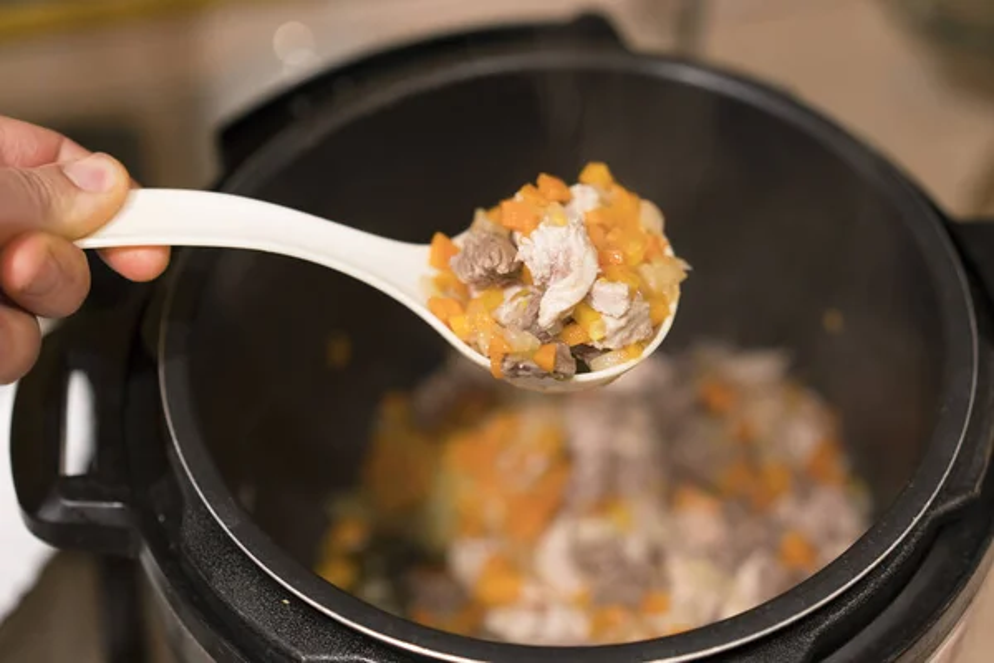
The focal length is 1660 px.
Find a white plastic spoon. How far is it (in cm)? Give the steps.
Pixel: (310, 244)
Opposite edges: (131, 199), (648, 353)
Span in the image = sqrt((648 - 131)^2 + (353 - 199)^2) = 539 px
Real span ≈ 15.2 cm
Distance from the camera = focal length * real span / span in the image = 1660 * 15.2 / 539 = 46.8 cm
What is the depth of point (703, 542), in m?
0.590
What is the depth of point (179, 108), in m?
0.694
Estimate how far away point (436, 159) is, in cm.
57.9
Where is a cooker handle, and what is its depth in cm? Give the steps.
Pixel: (43, 421)
Opposite edges: (63, 547), (100, 259)
Span in the image = sqrt((100 - 63)^2 + (547 - 259)^2) = 290 px
Real span ≈ 8.3 cm
Distance from the camera = focal length * real span / span in the image = 1660 * 8.3 / 290 = 47.5 cm
